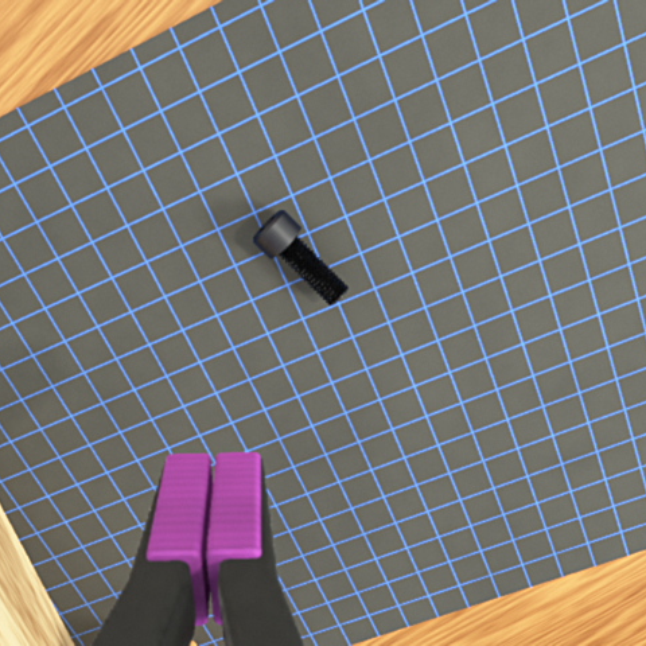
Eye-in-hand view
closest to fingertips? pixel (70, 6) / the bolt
the bolt

